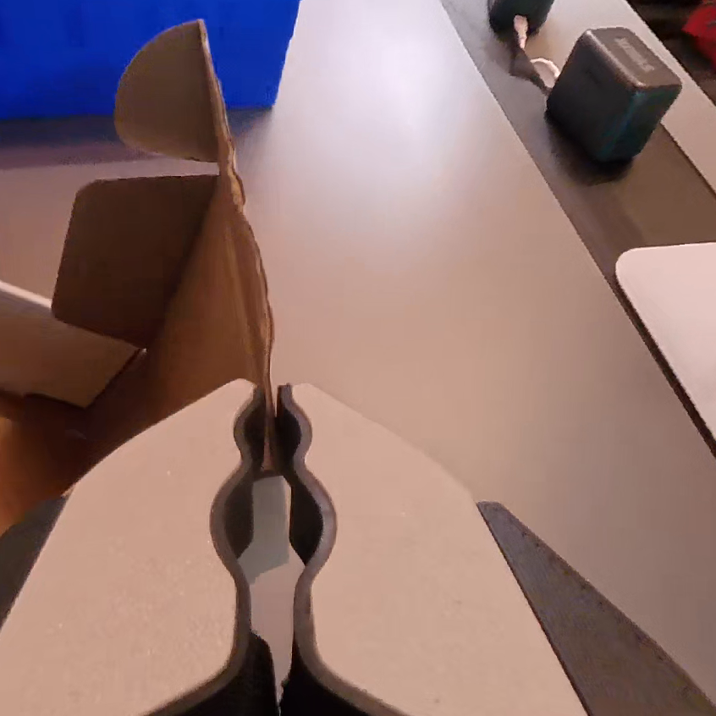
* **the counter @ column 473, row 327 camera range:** 42.3 centimeters
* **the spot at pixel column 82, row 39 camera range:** 41.7 centimeters
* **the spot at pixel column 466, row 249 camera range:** 46.5 centimeters
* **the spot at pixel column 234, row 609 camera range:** 7.4 centimeters
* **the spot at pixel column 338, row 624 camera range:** 7.4 centimeters
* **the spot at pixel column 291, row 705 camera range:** 26.3 centimeters
